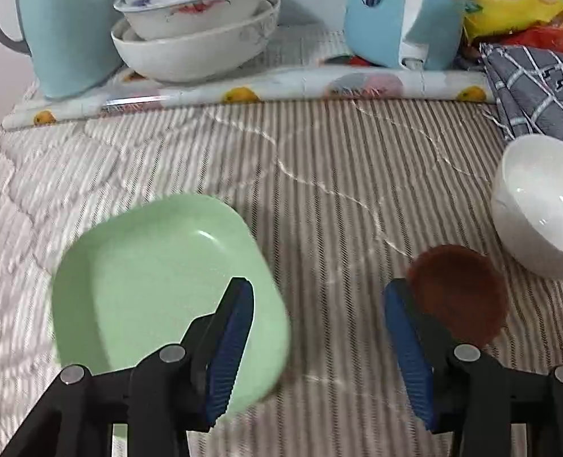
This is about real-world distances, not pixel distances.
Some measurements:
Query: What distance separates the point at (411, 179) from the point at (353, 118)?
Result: 8.7 cm
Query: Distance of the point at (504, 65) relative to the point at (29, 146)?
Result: 54.0 cm
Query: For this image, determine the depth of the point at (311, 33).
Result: 42.4 cm
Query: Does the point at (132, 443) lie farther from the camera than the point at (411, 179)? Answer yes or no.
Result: no
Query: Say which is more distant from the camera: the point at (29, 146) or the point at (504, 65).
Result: the point at (29, 146)
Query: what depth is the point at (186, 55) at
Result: 29.0 cm
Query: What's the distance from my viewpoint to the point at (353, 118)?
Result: 32.0 cm
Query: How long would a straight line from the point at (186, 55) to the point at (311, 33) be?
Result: 21.5 cm
